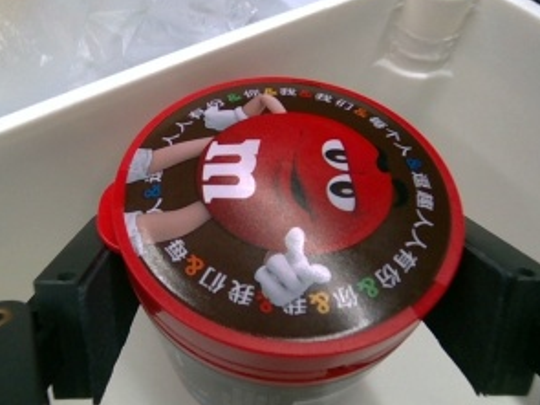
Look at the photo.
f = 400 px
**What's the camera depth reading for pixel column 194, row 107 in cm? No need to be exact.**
7 centimetres

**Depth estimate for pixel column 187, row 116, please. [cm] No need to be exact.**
7 centimetres

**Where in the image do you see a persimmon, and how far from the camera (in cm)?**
This photo doesn't show any persimmon.

